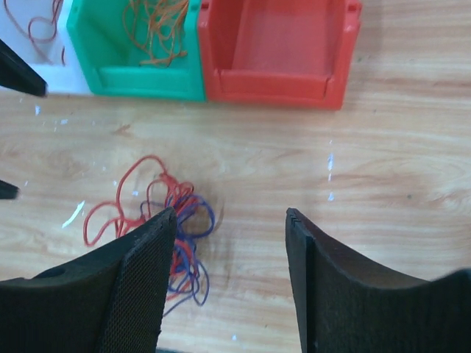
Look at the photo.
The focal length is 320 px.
Question: In a left-right mirrored copy of this photo, which side shows the white plastic bin at 64,76, left or right?
Answer: right

Question: When the white plastic bin at 64,76 is dragged toward the photo's centre, which side of it leads, left or right?
Answer: right

